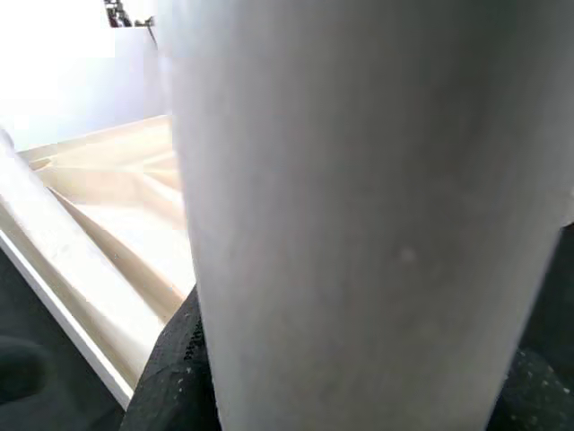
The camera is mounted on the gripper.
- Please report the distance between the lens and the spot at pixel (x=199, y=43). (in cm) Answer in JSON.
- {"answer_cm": 4.5}
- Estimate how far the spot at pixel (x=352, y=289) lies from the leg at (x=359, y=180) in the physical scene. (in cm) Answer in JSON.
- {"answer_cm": 1.6}
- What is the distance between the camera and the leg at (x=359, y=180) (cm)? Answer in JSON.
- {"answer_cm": 4.4}
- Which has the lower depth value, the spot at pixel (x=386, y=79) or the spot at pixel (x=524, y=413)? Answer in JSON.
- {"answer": "spot at pixel (x=386, y=79)"}
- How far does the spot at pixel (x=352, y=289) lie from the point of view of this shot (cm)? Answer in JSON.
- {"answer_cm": 5.0}
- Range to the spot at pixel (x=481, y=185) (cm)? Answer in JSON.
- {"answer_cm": 4.6}
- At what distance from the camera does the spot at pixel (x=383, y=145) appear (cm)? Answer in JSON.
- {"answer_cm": 4.3}
